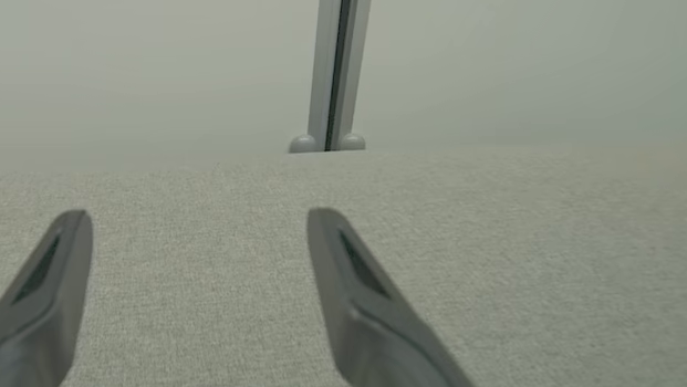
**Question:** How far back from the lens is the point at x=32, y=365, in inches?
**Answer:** 2.7 in

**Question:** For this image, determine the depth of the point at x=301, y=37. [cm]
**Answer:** 76.3 cm

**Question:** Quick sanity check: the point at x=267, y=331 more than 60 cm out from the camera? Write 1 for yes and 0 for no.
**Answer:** 0

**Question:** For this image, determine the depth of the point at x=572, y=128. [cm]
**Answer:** 96.2 cm

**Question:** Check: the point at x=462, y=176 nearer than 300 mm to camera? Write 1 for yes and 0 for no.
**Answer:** 0

